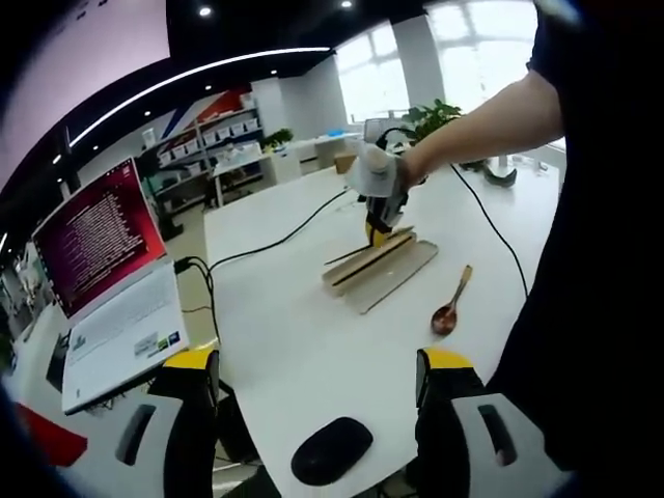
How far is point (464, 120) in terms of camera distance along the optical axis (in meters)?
0.22

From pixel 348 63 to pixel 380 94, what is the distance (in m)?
1.13

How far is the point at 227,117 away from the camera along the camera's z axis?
13.863ft

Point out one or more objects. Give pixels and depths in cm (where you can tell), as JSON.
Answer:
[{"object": "black cable", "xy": [270, 246]}, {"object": "case", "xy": [379, 268], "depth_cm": 43.0}, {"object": "open laptop", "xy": [114, 280]}, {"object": "spoon", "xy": [451, 306], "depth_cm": 30.6}, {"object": "black mouse", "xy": [332, 451]}]

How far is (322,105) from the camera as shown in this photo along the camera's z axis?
4.41 meters

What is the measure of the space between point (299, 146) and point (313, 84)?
2950 millimetres

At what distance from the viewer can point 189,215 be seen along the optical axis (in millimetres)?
4038

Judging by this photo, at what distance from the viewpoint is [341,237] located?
56.6 cm

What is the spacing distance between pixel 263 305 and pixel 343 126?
183.49 inches

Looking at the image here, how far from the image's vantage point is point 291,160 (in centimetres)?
288.5

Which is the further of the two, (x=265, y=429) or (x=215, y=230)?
(x=215, y=230)

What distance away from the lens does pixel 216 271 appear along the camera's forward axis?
21.24 inches

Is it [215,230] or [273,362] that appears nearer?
[273,362]

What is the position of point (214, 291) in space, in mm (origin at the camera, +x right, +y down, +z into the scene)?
(-269, 94, 469)

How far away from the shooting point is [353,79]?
3.23 m

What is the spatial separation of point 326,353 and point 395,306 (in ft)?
0.45

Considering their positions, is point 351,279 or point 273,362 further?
point 351,279

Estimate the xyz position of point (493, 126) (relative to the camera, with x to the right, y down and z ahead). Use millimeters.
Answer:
(220, -166, 191)
